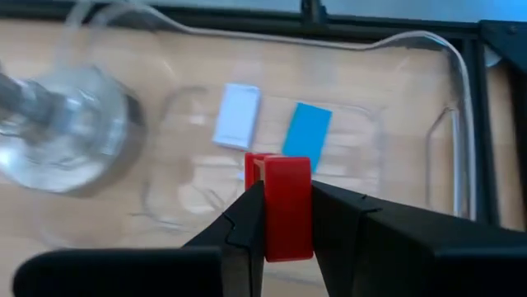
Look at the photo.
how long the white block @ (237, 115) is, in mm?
approximately 65 millimetres
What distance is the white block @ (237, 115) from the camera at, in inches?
approximately 10.2 inches
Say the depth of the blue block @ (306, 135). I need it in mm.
approximately 249 millimetres
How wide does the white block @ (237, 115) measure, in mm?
approximately 37 millimetres
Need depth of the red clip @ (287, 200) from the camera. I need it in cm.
approximately 8.9 centimetres
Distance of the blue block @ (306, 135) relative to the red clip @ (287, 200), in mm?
approximately 166 millimetres
